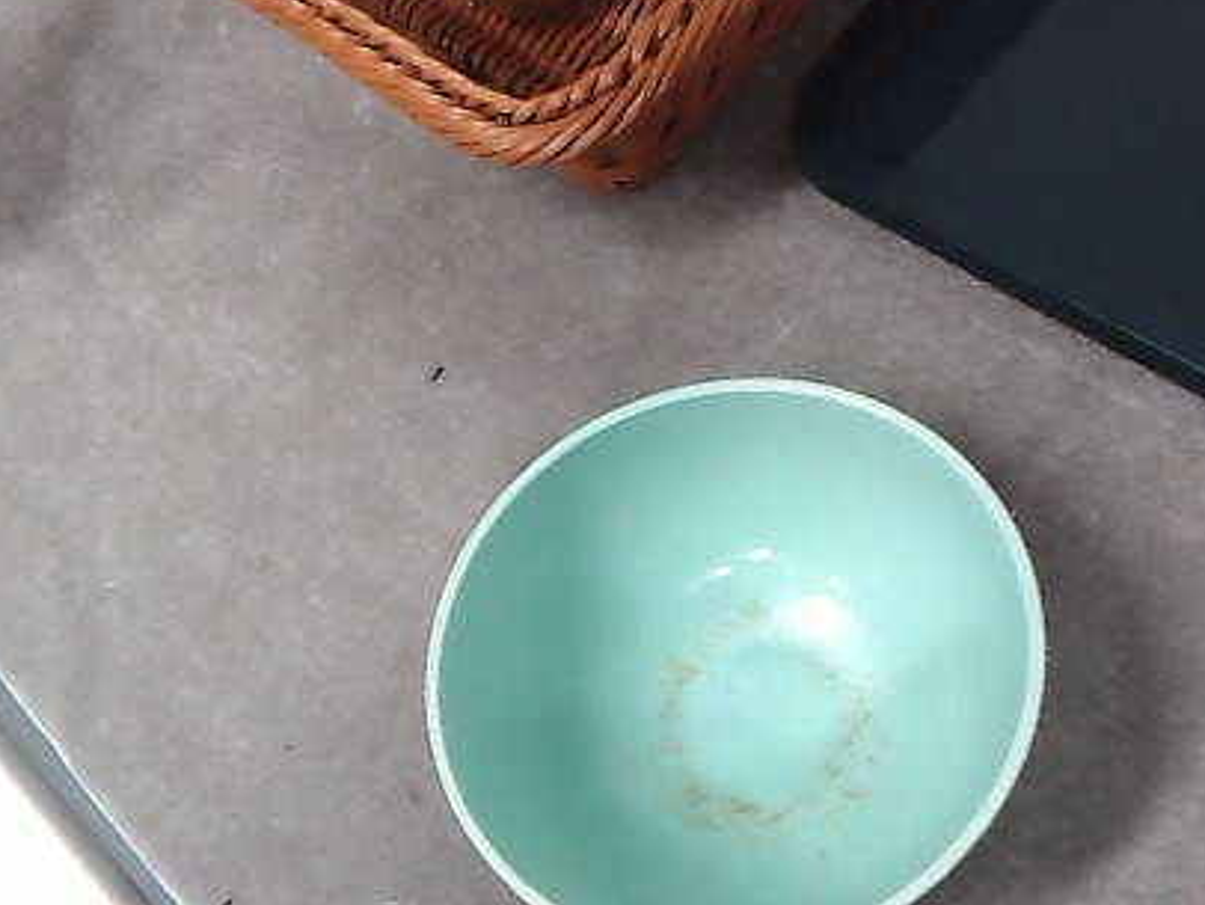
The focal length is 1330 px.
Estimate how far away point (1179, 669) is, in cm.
28.1
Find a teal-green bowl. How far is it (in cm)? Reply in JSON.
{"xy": [737, 660], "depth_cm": 31.2}
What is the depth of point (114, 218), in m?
0.444
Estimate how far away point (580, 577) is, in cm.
30.1
